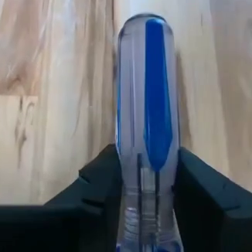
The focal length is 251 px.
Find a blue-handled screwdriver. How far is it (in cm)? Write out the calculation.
Pixel: (148, 120)
Edge pixels: (116, 133), (178, 132)
Apparent size = sqrt((178 - 116)^2 + (133 - 132)^2) = 62 px
Physical size: about 2.3 cm
Depth = focal length * physical size / apparent size = 251 * 2.3 / 62 = 9.3 cm
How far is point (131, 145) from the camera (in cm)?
8.9
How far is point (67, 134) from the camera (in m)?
0.114
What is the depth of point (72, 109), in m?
0.117
